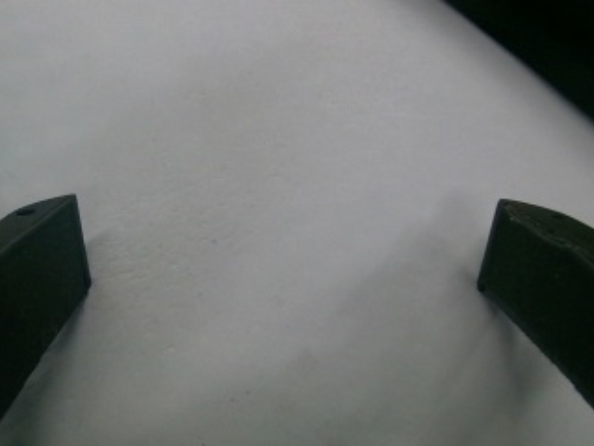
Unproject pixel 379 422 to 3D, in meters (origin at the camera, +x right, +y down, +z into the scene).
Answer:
(0.017, 0.042, 0.087)

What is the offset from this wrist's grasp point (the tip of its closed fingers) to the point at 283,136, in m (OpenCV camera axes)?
(0.002, -0.020, 0.006)

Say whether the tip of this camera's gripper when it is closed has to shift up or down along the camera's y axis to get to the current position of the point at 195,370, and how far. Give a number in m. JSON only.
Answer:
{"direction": "down", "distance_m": 0.037}

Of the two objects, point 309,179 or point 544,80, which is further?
point 544,80

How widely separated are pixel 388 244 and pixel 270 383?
0.045 metres

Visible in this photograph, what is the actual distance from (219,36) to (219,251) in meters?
0.072

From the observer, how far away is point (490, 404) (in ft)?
0.300

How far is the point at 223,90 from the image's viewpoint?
0.387 ft

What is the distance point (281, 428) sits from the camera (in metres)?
0.084

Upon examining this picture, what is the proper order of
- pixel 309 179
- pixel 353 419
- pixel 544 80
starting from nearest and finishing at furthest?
pixel 353 419 < pixel 309 179 < pixel 544 80

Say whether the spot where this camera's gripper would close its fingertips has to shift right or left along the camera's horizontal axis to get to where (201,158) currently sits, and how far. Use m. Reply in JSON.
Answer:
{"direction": "left", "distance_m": 0.020}

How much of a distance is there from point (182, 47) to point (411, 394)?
115mm

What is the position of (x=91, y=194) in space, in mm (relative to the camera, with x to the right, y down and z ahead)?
(-53, -7, 100)

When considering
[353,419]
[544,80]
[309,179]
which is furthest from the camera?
[544,80]

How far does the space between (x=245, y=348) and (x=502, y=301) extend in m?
0.054

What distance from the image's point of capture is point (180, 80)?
11.8 centimetres

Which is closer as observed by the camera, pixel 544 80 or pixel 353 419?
pixel 353 419

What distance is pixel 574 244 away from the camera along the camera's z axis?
0.068 meters

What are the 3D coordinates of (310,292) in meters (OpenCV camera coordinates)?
(0.003, 0.017, 0.097)

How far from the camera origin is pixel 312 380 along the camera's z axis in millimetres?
89

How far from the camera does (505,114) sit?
0.415 ft

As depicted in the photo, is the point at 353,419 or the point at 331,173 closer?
the point at 353,419

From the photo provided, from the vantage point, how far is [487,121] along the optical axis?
0.125 metres

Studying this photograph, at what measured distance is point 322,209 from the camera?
0.348ft

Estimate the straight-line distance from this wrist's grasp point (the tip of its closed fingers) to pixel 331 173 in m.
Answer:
0.017

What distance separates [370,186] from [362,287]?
0.092 ft

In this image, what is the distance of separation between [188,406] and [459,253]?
0.243ft
